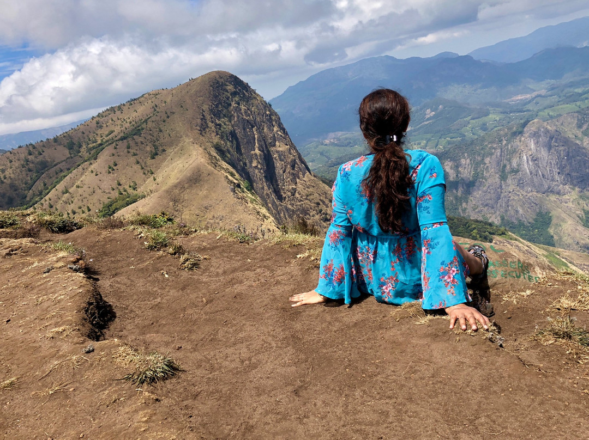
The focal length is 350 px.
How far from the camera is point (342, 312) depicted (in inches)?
141

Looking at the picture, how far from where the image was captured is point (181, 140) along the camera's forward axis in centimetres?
5678

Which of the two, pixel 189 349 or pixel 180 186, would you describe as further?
pixel 180 186

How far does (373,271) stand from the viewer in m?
3.37

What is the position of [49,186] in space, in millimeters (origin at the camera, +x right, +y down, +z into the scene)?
(-43276, -5934, 62562)

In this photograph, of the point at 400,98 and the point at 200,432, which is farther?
the point at 400,98

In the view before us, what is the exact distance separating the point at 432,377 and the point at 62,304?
13.1 feet

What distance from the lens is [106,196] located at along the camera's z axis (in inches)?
1914

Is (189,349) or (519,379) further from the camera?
(189,349)

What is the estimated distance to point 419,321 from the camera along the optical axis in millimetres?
3002

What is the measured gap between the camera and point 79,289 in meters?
4.46

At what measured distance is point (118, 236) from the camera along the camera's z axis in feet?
24.1

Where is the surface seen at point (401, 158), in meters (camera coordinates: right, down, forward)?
(0.83, -0.48, 2.73)

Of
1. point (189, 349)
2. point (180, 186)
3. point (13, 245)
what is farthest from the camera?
point (180, 186)

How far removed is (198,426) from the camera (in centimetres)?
226

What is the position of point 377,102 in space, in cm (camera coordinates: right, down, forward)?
(66, -93, 280)

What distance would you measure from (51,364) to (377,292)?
299 cm

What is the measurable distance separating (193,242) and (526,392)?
623 centimetres

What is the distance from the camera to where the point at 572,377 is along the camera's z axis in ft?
7.10

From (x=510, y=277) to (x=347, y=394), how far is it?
2.51m

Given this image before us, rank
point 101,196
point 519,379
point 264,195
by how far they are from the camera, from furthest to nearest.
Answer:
point 264,195 > point 101,196 > point 519,379

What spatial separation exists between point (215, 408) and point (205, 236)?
5.41 m

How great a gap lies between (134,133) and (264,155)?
23719 mm
